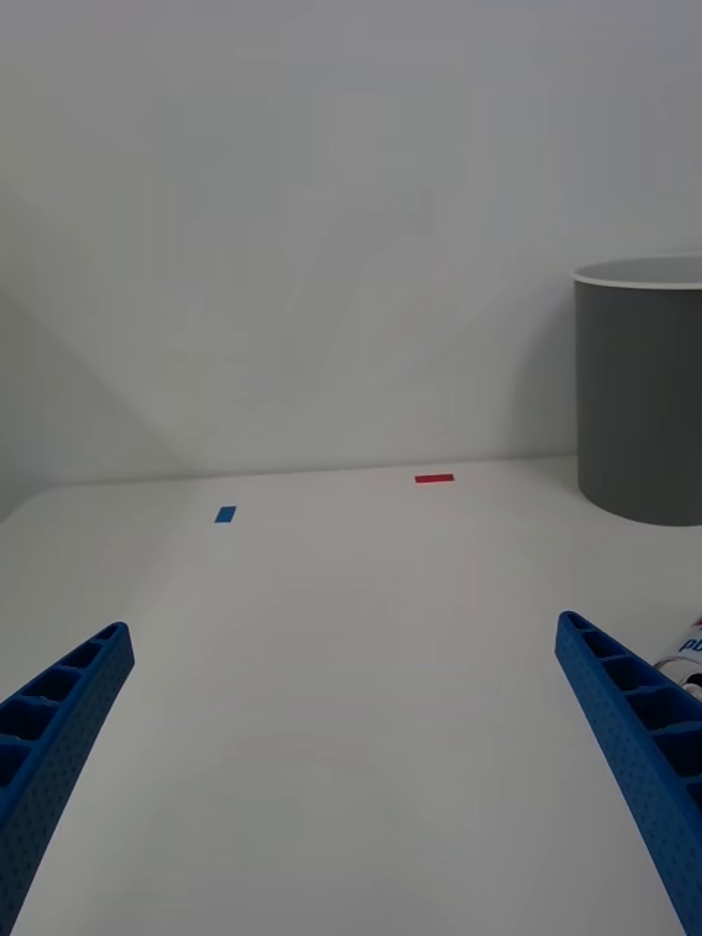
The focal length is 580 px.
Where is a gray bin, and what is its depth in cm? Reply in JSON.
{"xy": [644, 397], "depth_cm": 51.0}
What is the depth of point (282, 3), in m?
0.527
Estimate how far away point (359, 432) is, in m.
0.719
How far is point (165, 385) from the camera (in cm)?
69.9
